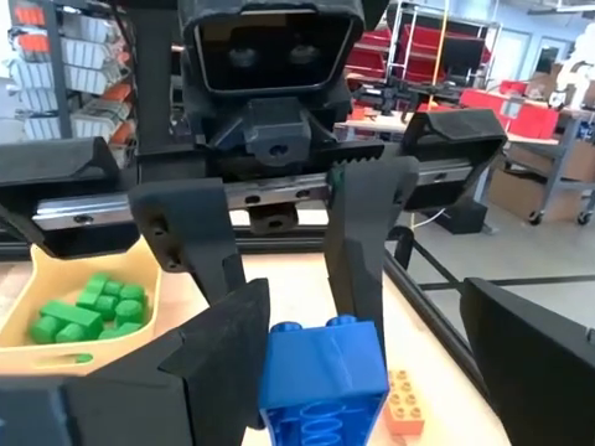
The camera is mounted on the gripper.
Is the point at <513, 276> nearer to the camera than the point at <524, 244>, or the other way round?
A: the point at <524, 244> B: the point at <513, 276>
B

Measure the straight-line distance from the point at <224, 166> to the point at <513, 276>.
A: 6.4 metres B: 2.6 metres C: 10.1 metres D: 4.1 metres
B

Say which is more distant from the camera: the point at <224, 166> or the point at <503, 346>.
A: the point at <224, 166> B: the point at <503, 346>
A

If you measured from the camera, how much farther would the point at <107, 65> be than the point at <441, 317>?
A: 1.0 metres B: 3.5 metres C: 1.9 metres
C

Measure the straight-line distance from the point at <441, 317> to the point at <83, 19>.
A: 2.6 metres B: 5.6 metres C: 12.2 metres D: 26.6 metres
A

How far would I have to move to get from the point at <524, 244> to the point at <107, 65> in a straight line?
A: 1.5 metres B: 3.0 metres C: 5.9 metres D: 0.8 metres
B

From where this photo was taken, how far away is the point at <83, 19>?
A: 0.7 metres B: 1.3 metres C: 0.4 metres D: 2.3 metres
D

